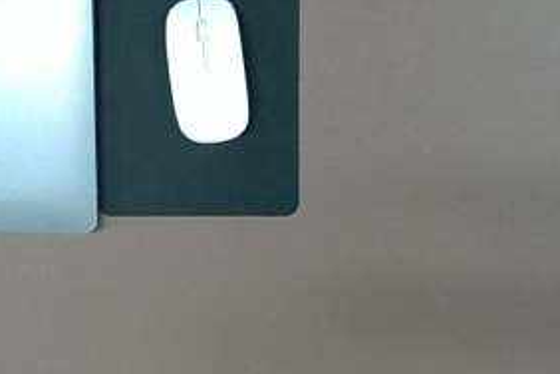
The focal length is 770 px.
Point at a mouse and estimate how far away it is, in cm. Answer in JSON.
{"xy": [209, 68], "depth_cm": 59.2}
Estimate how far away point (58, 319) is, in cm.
65.4
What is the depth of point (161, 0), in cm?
60.7
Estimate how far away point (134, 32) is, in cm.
61.3
